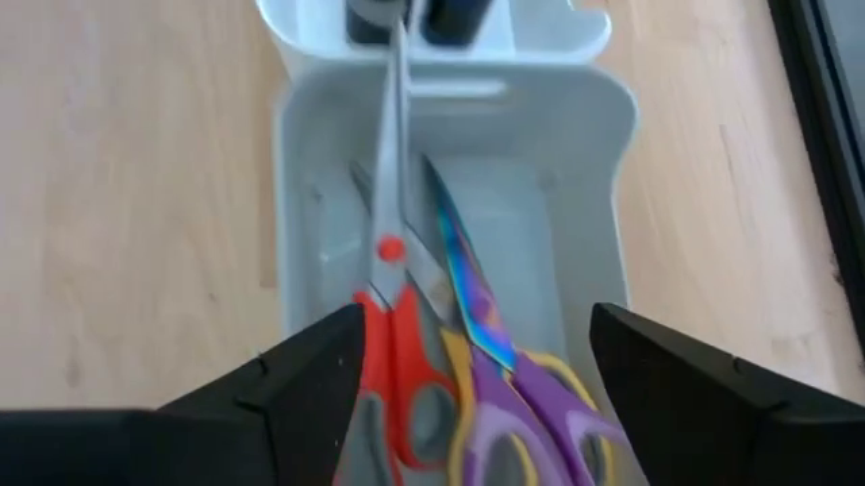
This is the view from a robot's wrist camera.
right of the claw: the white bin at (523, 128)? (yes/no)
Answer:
Yes
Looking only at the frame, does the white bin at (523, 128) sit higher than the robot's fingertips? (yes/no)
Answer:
Yes
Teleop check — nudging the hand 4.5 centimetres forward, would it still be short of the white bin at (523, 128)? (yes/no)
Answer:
Yes
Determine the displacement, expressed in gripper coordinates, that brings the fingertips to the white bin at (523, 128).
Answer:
3.1 centimetres to the right, 3.5 centimetres up, 10.9 centimetres forward
